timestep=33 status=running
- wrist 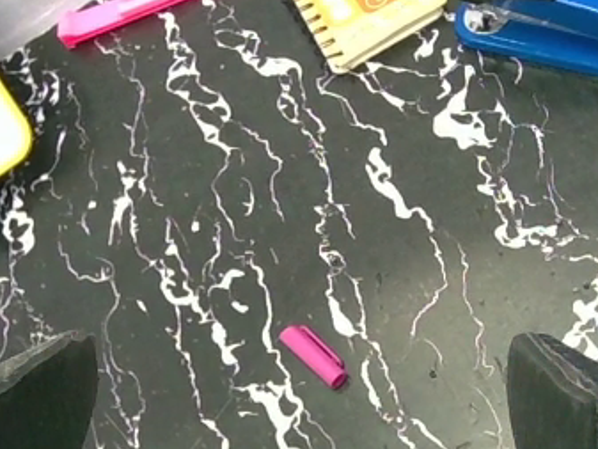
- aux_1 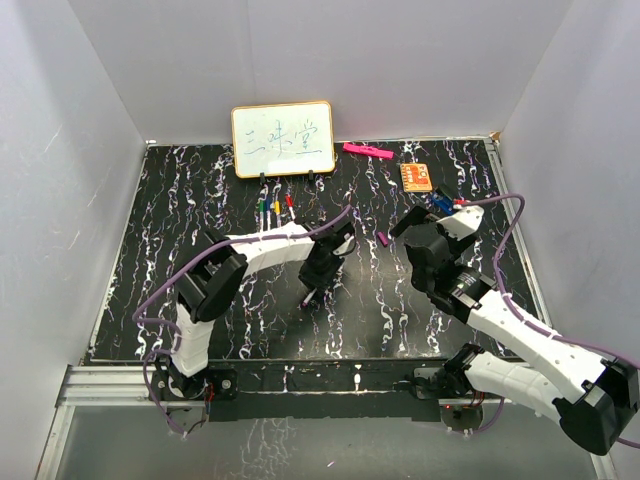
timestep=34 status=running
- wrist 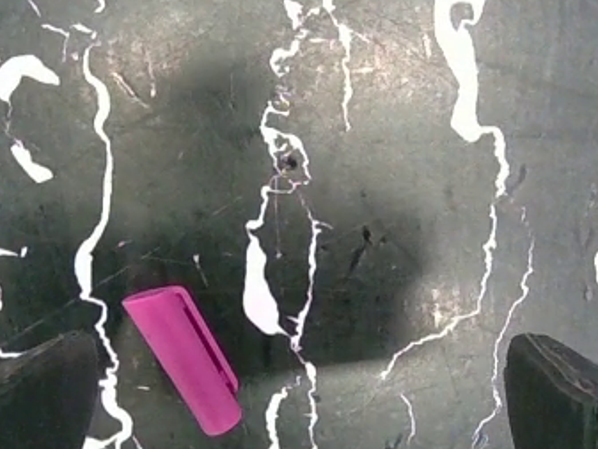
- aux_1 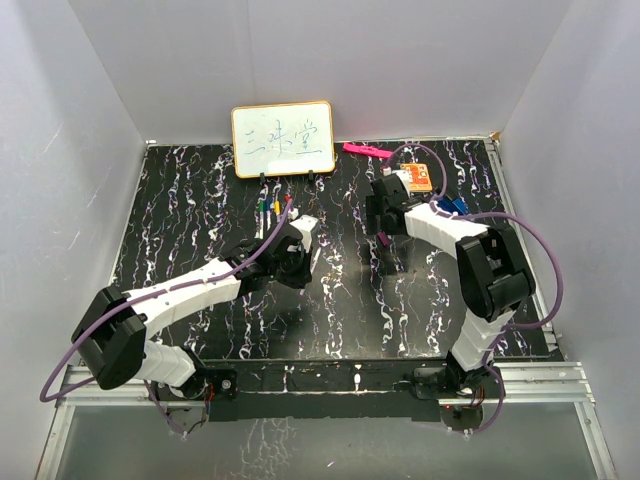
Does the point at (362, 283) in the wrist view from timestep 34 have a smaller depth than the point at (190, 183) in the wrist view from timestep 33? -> yes
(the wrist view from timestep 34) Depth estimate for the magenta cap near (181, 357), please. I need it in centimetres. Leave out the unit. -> 17.5
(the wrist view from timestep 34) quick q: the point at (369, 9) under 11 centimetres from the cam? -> no
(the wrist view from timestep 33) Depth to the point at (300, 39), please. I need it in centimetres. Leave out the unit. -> 47.8
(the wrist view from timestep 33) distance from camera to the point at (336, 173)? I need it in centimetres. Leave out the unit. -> 42.0
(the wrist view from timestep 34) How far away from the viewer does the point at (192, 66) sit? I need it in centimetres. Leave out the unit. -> 17.2
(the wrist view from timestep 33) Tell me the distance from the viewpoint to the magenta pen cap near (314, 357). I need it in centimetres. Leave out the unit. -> 36.4
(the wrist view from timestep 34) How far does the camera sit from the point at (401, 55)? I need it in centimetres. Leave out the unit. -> 17.7
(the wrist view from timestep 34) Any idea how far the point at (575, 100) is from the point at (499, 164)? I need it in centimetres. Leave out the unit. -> 2.6
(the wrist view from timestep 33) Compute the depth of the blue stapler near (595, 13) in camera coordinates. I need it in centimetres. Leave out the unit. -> 34.5
